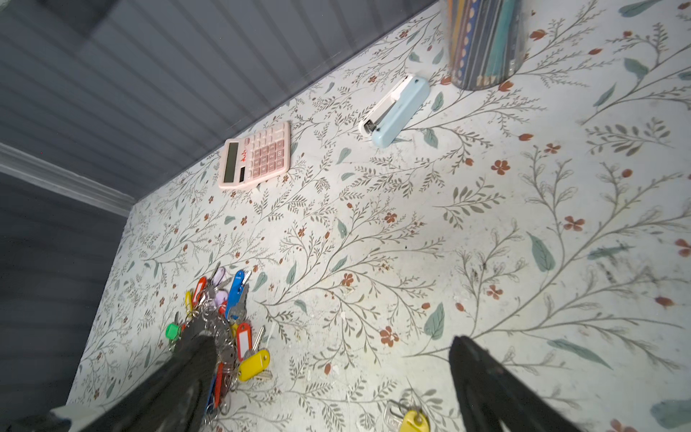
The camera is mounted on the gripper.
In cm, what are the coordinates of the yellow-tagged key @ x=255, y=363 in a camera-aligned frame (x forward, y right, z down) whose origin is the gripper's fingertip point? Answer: 21.7, -9.8, 13.4
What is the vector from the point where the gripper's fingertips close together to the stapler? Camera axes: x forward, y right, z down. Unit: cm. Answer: 23.5, 6.9, -15.9
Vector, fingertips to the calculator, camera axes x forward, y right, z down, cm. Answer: 37.4, -14.9, -14.8
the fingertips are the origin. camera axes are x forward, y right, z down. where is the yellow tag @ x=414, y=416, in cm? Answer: 12.1, 7.3, 12.1
